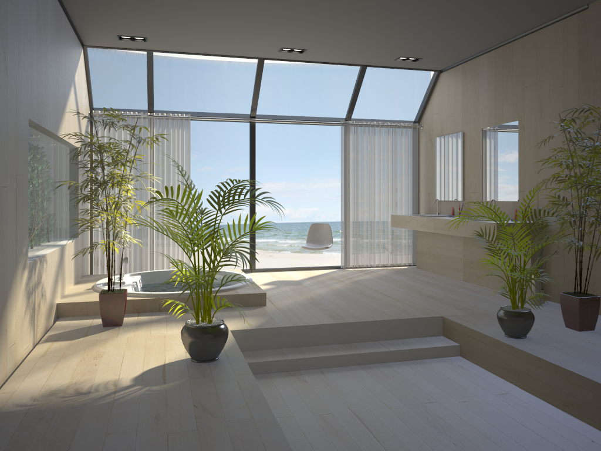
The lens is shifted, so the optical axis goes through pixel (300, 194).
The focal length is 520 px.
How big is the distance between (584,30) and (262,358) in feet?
13.2

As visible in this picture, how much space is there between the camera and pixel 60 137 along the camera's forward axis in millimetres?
4627

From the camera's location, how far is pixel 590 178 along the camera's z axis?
381cm

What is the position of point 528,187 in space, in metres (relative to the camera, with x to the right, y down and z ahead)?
(2.38, -0.07, 5.42)

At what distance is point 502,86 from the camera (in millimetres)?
5828

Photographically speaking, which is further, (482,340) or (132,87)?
(132,87)

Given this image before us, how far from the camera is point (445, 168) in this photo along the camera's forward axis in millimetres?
6948

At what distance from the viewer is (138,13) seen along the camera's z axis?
488 cm

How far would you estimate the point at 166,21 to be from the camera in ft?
16.8

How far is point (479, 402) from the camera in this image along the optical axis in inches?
129

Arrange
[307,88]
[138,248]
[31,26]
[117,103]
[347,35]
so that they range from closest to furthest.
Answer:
1. [31,26]
2. [347,35]
3. [138,248]
4. [117,103]
5. [307,88]

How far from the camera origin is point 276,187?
17.5 metres

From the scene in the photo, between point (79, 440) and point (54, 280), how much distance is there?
2420 mm

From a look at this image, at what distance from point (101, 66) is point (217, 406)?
15.1 meters

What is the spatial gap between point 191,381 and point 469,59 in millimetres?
5229

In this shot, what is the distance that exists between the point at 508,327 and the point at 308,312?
1.69 metres

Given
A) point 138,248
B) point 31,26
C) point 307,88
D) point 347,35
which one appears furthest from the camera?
point 307,88

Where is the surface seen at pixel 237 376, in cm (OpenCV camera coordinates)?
(-36, 105, 299)

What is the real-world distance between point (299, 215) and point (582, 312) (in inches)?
543

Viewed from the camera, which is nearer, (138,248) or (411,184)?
(138,248)

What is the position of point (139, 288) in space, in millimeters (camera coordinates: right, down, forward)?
(-1770, 1040, 5729)

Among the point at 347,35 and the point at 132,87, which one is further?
the point at 132,87

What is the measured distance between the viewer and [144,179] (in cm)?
663
